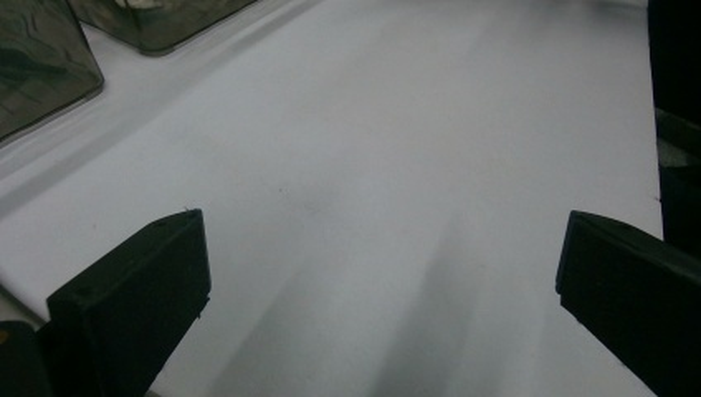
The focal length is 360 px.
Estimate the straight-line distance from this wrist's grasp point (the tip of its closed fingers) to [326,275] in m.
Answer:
0.04

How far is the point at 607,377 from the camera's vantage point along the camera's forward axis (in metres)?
0.13

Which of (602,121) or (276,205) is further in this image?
(602,121)

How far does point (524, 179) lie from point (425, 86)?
0.08m

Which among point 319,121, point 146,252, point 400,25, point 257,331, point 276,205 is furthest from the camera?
point 400,25

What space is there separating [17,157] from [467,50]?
0.26 m

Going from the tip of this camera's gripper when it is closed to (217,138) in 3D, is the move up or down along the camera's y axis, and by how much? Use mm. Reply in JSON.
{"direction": "up", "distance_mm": 36}

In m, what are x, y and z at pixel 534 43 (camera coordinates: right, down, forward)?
(0.140, -0.118, 0.271)

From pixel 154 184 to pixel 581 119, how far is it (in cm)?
23.8

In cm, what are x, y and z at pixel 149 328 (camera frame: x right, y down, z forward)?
(-3.8, 2.4, 6.7)

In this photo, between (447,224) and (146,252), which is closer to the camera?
(146,252)

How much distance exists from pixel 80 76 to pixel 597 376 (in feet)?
0.80

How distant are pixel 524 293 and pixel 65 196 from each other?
184mm

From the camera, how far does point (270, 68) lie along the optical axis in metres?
0.20

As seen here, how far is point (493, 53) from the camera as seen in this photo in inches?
9.95

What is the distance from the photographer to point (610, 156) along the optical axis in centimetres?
20.3

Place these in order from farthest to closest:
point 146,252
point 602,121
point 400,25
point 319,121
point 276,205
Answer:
1. point 400,25
2. point 602,121
3. point 319,121
4. point 276,205
5. point 146,252

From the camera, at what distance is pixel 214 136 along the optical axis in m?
0.17

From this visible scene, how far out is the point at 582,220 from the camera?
0.248 ft

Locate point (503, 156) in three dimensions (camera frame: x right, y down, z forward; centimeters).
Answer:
(8.1, -2.2, 18.9)

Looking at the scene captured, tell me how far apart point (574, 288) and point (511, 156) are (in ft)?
0.41

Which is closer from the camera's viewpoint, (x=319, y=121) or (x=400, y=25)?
(x=319, y=121)

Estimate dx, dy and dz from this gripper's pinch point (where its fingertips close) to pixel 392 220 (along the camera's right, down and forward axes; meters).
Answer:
(0.008, 0.002, 0.040)

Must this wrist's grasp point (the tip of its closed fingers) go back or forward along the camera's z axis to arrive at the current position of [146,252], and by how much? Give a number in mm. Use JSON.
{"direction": "back", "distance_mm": 45}

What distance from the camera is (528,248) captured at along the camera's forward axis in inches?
6.11

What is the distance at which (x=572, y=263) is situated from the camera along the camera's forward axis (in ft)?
0.25

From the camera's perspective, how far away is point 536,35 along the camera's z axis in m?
0.28
